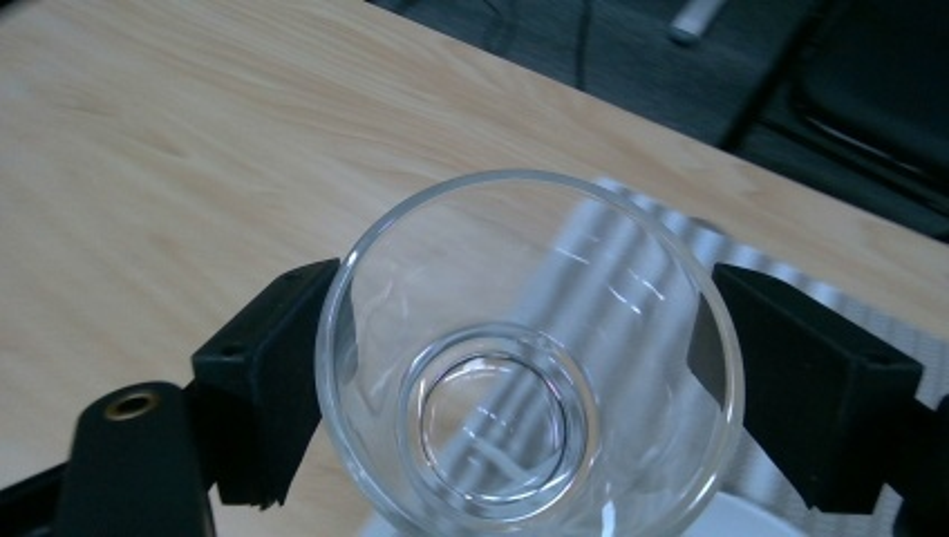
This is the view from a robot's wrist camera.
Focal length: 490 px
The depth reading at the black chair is 590 millimetres.
